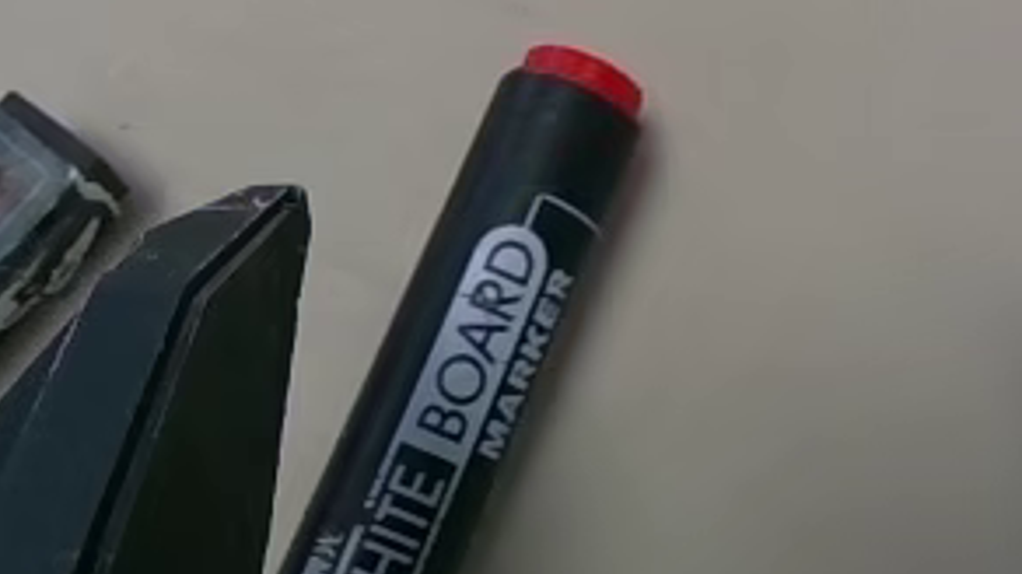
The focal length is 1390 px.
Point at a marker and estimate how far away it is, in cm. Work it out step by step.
Location: (418, 435)
Opposite edges: (310, 509), (451, 571)
Apparent size = √((451 - 310)² + (571 - 509)²) = 154 px
True size ≈ 1.6 cm
Depth = focal length × true size / apparent size = 1390 × 1.6 / 154 = 14.4 cm
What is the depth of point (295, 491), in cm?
15.4
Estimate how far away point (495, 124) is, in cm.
15.7
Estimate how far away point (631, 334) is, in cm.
16.4
